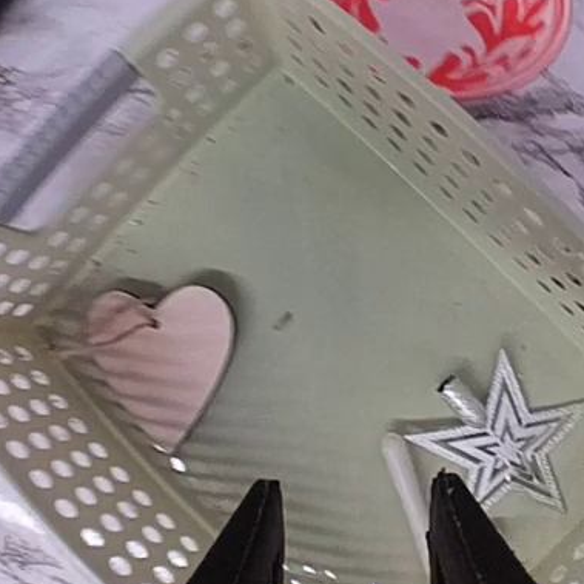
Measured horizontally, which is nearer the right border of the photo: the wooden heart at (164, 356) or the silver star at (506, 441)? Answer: the silver star
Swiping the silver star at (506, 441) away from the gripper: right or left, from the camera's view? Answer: right
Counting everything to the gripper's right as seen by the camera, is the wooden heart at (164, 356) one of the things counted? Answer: no
